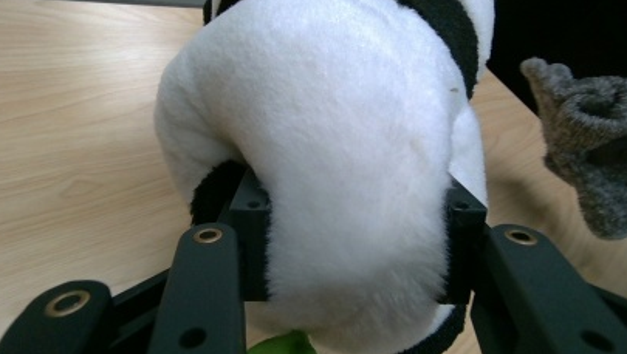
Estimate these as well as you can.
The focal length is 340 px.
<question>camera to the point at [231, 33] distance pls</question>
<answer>0.082m.</answer>
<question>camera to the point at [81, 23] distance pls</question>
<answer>0.269m.</answer>
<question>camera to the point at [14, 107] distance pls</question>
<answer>0.206m.</answer>
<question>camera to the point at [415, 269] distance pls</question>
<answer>0.077m.</answer>
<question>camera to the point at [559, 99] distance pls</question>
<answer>0.254m.</answer>
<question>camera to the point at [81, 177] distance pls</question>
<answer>0.197m.</answer>
